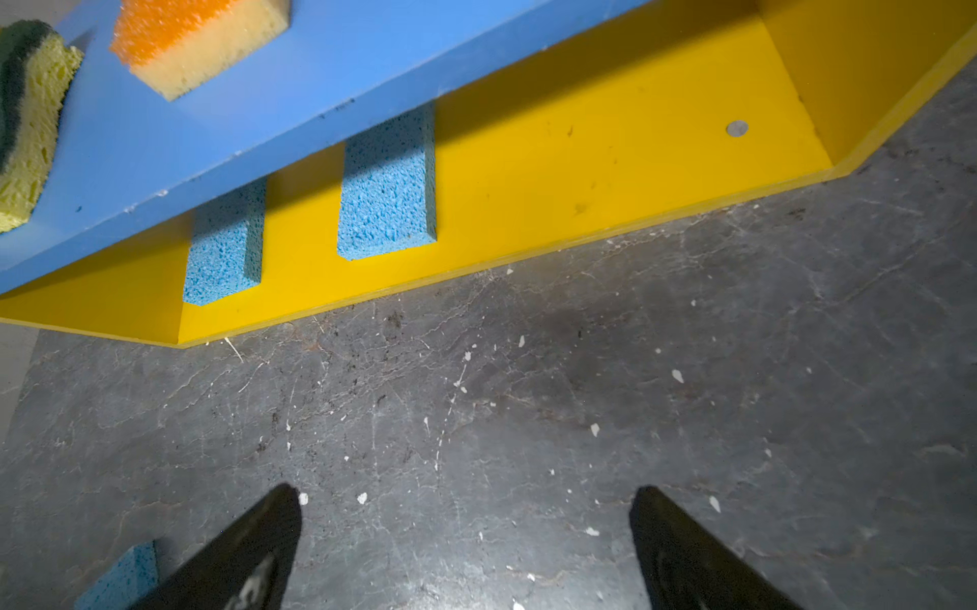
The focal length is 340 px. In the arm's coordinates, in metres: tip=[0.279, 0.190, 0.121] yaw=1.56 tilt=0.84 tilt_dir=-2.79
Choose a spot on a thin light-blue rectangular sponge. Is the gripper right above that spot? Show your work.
Thin light-blue rectangular sponge: pixel (130, 579)
Going straight down, the gripper lands at: (543, 462)
Gap right in the image: about -0.324 m
Gap up in the image: about -0.094 m
Image right, in the arm's axes = (cos(yaw), sin(yaw)) = (cos(1.56), sin(1.56)) = (0.011, 1.000)
Image up, in the arm's axes = (-sin(yaw), cos(yaw)) = (-1.000, 0.011)
Move = gap right * image right + gap up * image up = -0.324 * (0.011, 1.000) + (-0.094) * (-1.000, 0.011) = (0.090, -0.325) m
New position = tip + move = (0.279, 0.190) + (0.090, -0.325) = (0.369, -0.135) m
Length of the move = sqrt(0.090^2 + (-0.325)^2) = 0.337 m
Lined up (within 0.02 m)? 0.337 >= 0.02, so no
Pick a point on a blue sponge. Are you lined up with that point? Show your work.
Blue sponge: pixel (388, 174)
Going straight down, the gripper lands at: (543, 462)
Gap right in the image: about -0.097 m
Gap up in the image: about 0.181 m
Image right, in the arm's axes = (cos(yaw), sin(yaw)) = (cos(1.56), sin(1.56)) = (0.011, 1.000)
Image up, in the arm's axes = (-sin(yaw), cos(yaw)) = (-1.000, 0.011)
Move = gap right * image right + gap up * image up = -0.097 * (0.011, 1.000) + 0.181 * (-1.000, 0.011) = (-0.182, -0.095) m
New position = tip + move = (0.279, 0.190) + (-0.182, -0.095) = (0.097, 0.095) m
Length of the move = sqrt((-0.182)^2 + (-0.095)^2) = 0.205 m
Lined up (within 0.02 m)? 0.205 >= 0.02, so no
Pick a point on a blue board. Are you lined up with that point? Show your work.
Blue board: pixel (150, 155)
Going straight down, the gripper lands at: (543, 462)
Gap right in the image: about -0.133 m
Gap up in the image: about 0.119 m
Image right, in the arm's axes = (cos(yaw), sin(yaw)) = (cos(1.56), sin(1.56)) = (0.011, 1.000)
Image up, in the arm's axes = (-sin(yaw), cos(yaw)) = (-1.000, 0.011)
Move = gap right * image right + gap up * image up = -0.133 * (0.011, 1.000) + 0.119 * (-1.000, 0.011) = (-0.120, -0.132) m
New position = tip + move = (0.279, 0.190) + (-0.120, -0.132) = (0.159, 0.058) m
Length of the move = sqrt((-0.120)^2 + (-0.132)^2) = 0.178 m
Lined up (within 0.02 m)? 0.178 >= 0.02, so no
